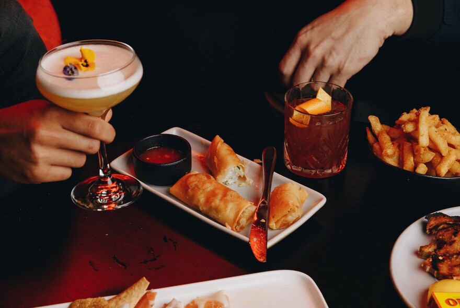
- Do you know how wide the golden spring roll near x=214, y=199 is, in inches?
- ~1.5 in
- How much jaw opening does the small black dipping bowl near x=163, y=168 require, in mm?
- ~71 mm
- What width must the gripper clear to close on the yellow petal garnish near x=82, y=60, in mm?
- ~33 mm
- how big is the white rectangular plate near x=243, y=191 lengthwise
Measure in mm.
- ~252 mm
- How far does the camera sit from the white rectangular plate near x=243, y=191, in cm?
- ~82.6 cm
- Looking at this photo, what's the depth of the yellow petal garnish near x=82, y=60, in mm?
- ~715 mm
